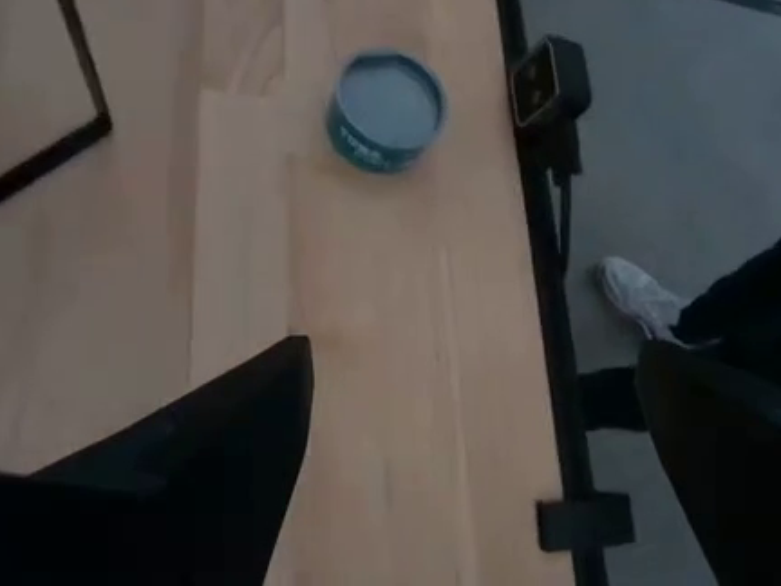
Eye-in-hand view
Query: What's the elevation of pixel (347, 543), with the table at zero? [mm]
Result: 0mm.
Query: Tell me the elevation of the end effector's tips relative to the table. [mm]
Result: 200mm.
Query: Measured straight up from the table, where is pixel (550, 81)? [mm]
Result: 49mm.
